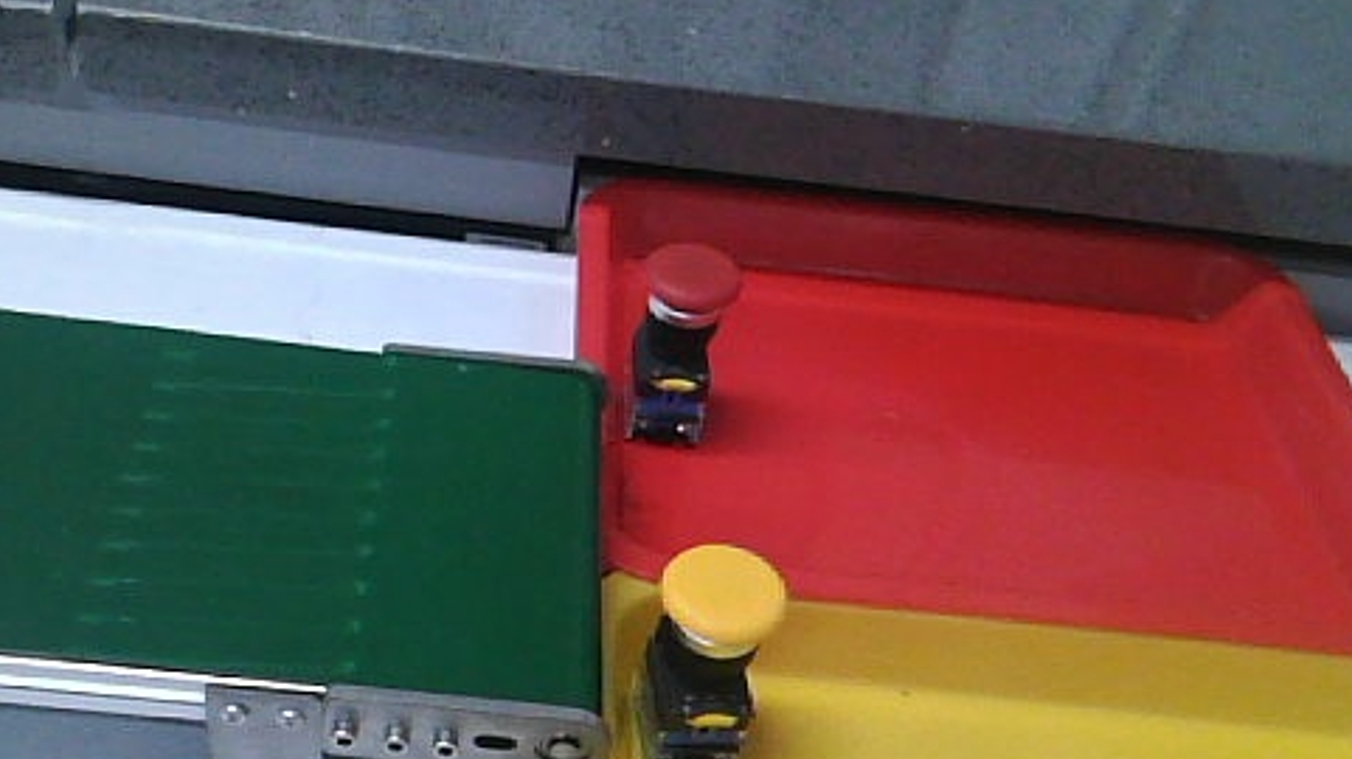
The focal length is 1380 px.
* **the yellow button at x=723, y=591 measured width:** 3.6 cm
